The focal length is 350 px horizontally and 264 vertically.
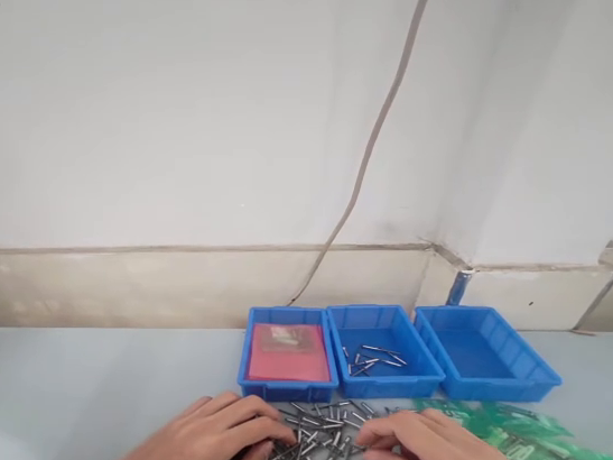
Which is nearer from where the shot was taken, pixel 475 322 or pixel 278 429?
pixel 278 429

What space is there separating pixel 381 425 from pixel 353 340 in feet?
0.656

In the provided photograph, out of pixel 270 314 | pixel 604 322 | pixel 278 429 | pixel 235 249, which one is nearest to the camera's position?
pixel 278 429

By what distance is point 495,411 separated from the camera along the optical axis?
33.1cm

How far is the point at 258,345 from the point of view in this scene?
360 millimetres

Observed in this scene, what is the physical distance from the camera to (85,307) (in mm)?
503

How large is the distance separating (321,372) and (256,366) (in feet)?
0.217

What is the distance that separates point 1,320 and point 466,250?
0.717 m

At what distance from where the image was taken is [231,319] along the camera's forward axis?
51.9cm

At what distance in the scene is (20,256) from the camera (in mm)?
475

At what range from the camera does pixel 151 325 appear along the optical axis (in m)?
0.513

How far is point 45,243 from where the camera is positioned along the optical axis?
477 mm

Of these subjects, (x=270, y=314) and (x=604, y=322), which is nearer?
(x=270, y=314)

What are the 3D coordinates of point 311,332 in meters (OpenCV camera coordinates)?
(0.006, 0.160, 0.397)

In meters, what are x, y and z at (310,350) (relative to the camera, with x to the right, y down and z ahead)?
(0.004, 0.173, 0.365)

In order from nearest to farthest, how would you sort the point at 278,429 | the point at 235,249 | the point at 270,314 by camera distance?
the point at 278,429
the point at 270,314
the point at 235,249

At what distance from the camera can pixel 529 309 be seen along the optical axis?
1.556 ft

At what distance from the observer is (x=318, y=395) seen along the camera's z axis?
13.38 inches

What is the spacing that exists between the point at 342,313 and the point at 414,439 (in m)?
0.236

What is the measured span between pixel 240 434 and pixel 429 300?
1.214 ft

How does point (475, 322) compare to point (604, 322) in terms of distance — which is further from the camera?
point (604, 322)

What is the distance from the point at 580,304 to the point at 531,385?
0.215 m

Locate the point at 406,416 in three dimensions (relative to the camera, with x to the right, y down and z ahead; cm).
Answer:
(7.3, 18.0, 24.2)
